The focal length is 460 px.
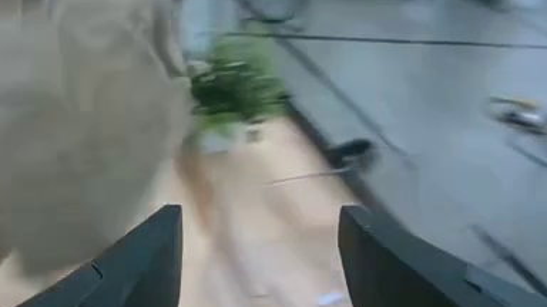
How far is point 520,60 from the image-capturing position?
416.3cm

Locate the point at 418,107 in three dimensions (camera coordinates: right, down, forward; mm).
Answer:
(912, -300, 3081)

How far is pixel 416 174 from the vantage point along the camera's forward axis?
2420 mm

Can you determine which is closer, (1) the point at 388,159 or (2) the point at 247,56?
(2) the point at 247,56

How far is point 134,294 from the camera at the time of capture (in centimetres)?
6.4

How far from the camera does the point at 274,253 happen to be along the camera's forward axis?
52.2cm

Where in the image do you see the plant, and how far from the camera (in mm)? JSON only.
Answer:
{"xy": [238, 90], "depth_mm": 579}

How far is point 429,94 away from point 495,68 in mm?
997

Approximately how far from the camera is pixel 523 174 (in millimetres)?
2690

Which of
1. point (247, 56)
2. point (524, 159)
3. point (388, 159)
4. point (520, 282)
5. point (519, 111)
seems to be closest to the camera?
point (247, 56)

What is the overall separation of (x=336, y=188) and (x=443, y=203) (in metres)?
1.765

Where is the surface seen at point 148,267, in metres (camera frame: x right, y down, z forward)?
(-0.020, 0.018, 0.072)

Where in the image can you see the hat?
(67, 95)

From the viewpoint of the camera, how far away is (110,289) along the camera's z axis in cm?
6.4

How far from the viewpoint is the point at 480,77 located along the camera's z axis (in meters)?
3.752

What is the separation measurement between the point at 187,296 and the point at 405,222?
29.4 centimetres

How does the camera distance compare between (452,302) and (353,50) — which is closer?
(452,302)

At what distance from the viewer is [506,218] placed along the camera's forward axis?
2.299m

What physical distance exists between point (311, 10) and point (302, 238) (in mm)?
3781
